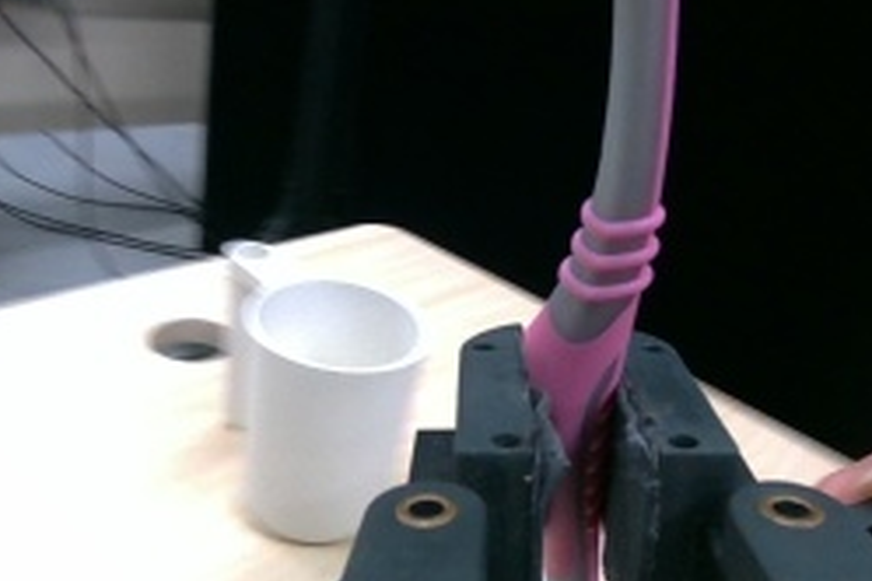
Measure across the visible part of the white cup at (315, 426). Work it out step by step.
True size: about 11.4 cm
Edge pixels: (294, 540), (342, 282)
Size in pixels = sqrt((342 - 294)^2 + (540 - 282)^2) = 262 px
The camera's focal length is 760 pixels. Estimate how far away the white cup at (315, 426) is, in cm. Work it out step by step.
Distance = focal length * true size / size in pixels = 760 * 11.4 / 262 = 33.1 cm
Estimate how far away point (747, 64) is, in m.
0.820
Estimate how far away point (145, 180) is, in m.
2.068
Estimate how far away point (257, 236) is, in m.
1.438
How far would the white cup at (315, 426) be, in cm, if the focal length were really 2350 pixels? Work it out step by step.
Distance = focal length * true size / size in pixels = 2350 * 11.4 / 262 = 102.3 cm
